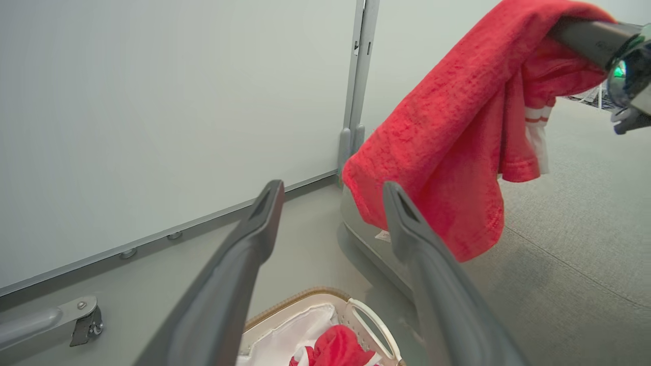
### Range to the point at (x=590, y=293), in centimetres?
28.8 centimetres

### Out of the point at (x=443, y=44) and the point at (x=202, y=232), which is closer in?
the point at (x=202, y=232)

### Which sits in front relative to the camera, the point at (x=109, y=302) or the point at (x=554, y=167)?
the point at (x=554, y=167)

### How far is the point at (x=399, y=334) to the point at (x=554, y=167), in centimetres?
45.2 centimetres

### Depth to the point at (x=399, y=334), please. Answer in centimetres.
52.8 centimetres

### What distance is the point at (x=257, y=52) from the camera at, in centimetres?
55.8 centimetres

